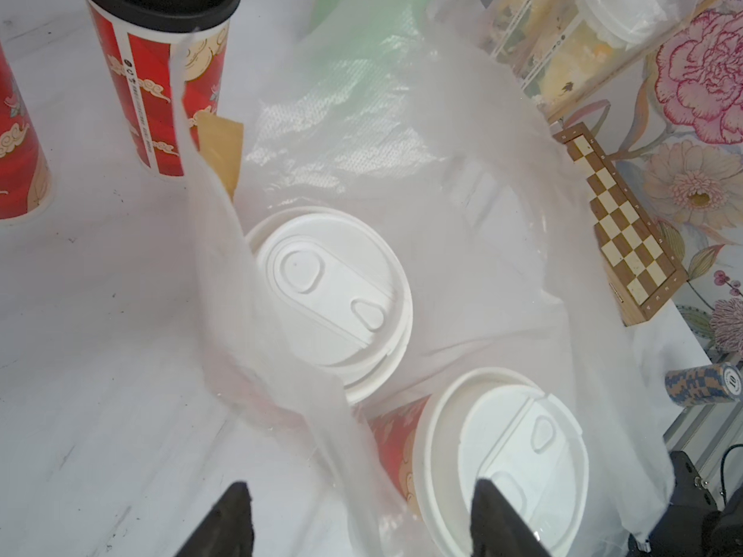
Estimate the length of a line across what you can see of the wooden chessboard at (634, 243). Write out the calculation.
Actual size ≈ 22.9 cm
Endpoints: (594, 137), (659, 308)
Size in the image = √((659 - 594)² + (308 - 137)²) = 183 px
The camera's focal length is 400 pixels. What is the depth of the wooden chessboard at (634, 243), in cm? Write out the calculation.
Distance from the camera = focal length · actual size / size in the image = 400 · 22.9 / 183 = 50.1 cm
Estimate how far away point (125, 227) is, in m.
0.325
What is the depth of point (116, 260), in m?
0.315
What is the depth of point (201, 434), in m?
0.297
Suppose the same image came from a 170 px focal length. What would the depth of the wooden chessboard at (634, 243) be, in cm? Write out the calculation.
Distance from the camera = focal length · actual size / size in the image = 170 · 22.9 / 183 = 21.3 cm
